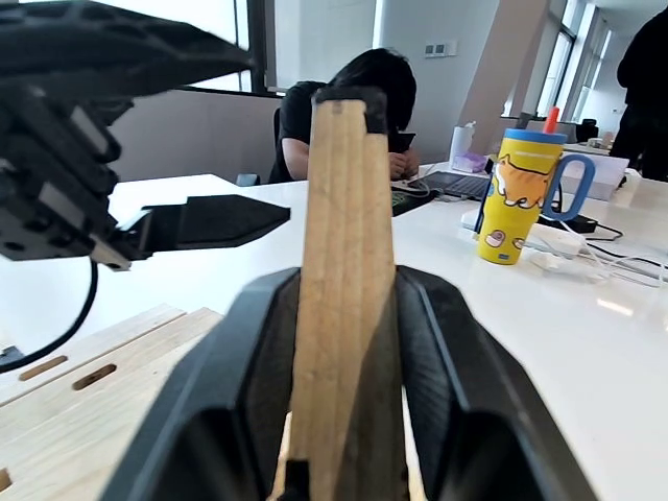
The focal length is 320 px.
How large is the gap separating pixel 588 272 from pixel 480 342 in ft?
1.93

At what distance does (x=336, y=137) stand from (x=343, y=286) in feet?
0.18

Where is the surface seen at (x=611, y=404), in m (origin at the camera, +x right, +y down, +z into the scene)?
(0.243, 0.123, 0.280)

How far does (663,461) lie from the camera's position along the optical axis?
230 millimetres

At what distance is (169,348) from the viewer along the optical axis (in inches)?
11.41

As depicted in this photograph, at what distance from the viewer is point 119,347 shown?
11.19 inches

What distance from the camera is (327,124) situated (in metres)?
0.11

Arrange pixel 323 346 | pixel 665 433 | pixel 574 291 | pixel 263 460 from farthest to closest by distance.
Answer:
1. pixel 574 291
2. pixel 665 433
3. pixel 323 346
4. pixel 263 460

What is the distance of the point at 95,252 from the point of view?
13.1 centimetres

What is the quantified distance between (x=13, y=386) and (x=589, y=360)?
515mm

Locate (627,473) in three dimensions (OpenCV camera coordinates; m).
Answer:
(0.208, 0.149, 0.222)

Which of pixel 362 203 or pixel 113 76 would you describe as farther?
pixel 362 203

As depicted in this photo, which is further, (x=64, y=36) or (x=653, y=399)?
(x=653, y=399)

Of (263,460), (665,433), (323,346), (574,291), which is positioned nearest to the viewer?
(263,460)

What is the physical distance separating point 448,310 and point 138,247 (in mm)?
148

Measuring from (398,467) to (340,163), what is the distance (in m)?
0.09

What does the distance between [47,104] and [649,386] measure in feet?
1.58

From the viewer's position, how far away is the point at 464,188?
1004mm

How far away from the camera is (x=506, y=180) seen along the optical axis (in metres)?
0.48

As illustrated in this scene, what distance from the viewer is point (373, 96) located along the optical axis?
0.385 feet

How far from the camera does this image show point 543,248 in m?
0.56

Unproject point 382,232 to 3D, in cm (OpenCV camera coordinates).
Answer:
(1.4, -1.0, 9.6)

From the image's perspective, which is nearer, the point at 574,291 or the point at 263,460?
the point at 263,460
